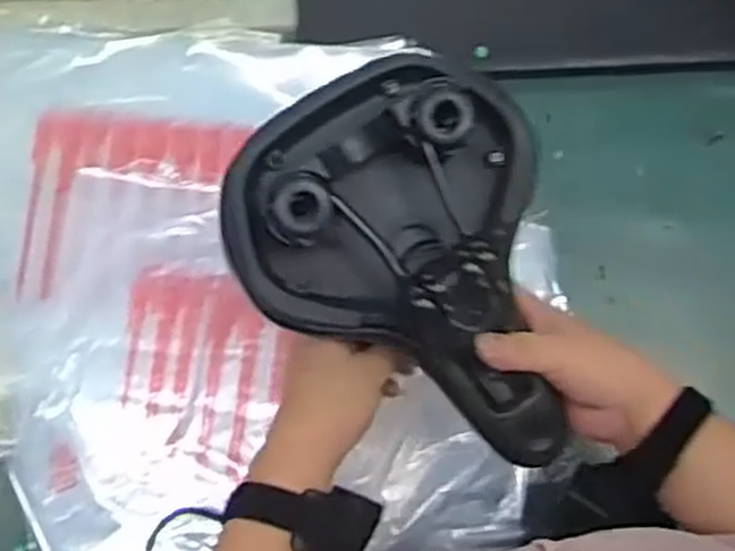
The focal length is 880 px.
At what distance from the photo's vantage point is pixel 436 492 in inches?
25.91

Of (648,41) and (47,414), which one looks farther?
(648,41)

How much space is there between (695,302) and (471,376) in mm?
284

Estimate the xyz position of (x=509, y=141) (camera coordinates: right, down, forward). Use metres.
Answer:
(0.082, -0.077, 0.501)

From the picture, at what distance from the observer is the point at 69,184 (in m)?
0.739

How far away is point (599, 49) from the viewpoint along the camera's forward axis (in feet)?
2.640

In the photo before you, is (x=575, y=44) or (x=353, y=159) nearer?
(x=353, y=159)

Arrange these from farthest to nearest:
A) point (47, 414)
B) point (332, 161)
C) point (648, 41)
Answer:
1. point (648, 41)
2. point (47, 414)
3. point (332, 161)

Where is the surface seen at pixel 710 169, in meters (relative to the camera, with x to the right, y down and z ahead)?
(0.290, -0.090, 0.728)

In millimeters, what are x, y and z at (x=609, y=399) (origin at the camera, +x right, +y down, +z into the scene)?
(141, 72, 507)

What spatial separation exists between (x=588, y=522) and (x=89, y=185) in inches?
18.58

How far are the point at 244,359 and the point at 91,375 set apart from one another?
0.120m

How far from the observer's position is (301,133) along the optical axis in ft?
1.689

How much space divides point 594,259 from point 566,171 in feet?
0.254

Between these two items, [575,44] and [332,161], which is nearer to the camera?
[332,161]

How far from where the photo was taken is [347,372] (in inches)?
21.09

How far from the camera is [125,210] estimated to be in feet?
2.401

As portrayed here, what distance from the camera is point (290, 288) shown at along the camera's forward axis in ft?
1.641

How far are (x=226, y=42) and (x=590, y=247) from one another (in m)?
0.349

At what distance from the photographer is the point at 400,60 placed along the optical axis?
20.00 inches

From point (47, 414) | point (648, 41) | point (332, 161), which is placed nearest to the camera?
point (332, 161)

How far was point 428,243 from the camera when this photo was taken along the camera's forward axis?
52.1 centimetres

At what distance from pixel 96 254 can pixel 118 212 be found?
0.038m
